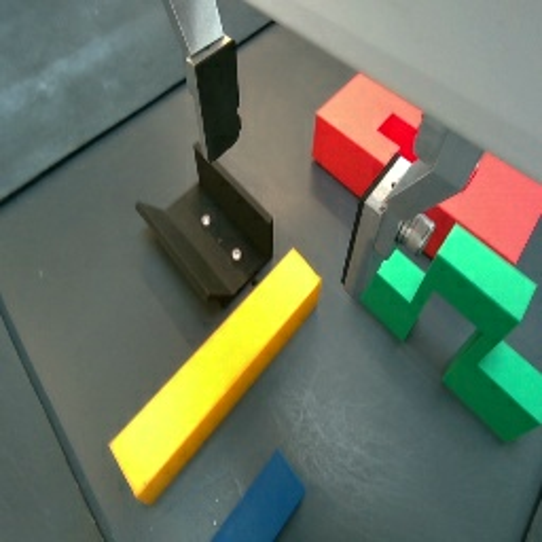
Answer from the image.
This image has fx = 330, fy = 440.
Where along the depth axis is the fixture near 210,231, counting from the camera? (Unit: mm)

About 367 millimeters.

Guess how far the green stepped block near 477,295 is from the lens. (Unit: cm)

About 22.9 centimeters.

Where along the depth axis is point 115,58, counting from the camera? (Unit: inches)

About 17.5 inches.

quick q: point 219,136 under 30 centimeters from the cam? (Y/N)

Y.

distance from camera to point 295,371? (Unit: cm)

About 30.4 centimeters.

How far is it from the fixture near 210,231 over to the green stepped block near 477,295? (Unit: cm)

About 25.4 centimeters.

